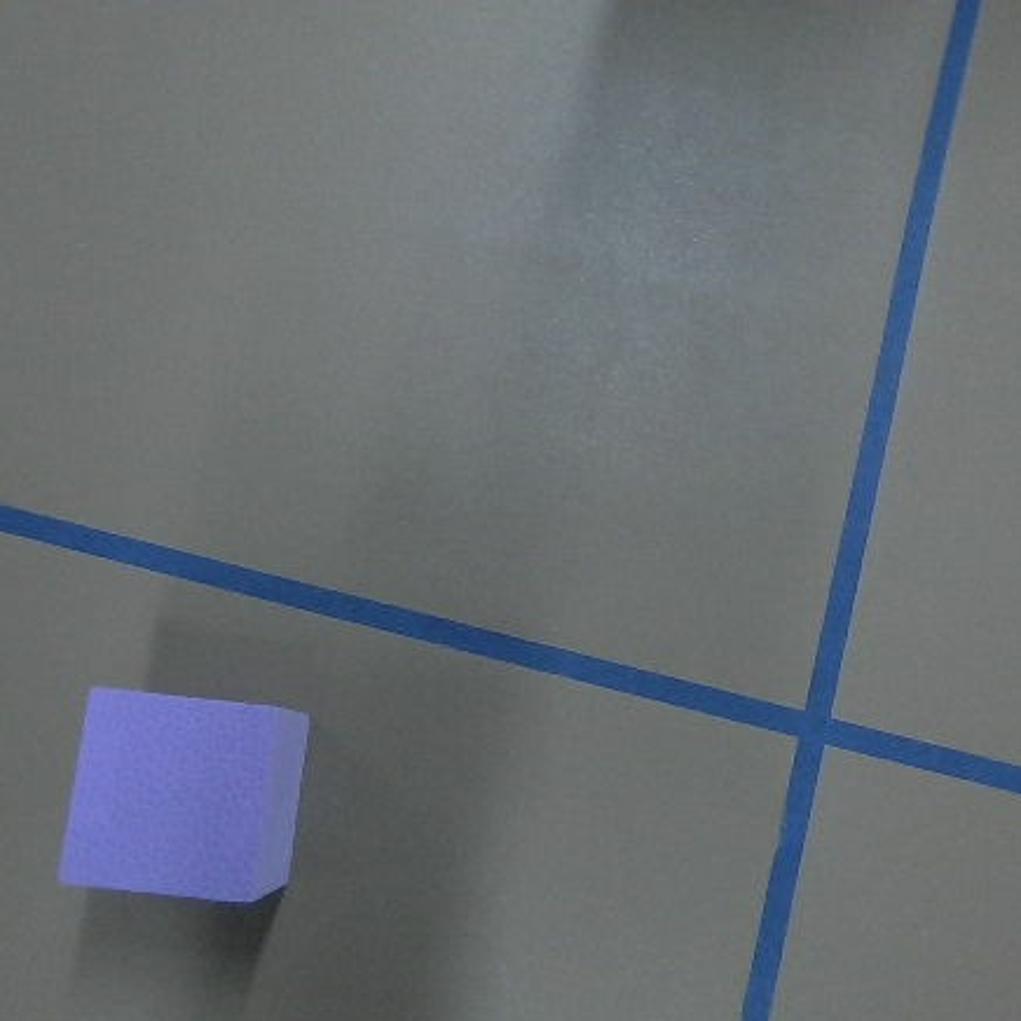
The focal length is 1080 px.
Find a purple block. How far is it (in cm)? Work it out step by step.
Pixel: (186, 783)
Opposite edges: (76, 784), (295, 810)
Size in the image = √((295 - 76)² + (810 - 784)²) = 221 px
Real size ≈ 7.3 cm
Distance = focal length · real size / size in the image = 1080 · 7.3 / 221 = 35.7 cm
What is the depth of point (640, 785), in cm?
40.5
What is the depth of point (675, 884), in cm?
40.0
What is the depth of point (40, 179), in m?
0.439
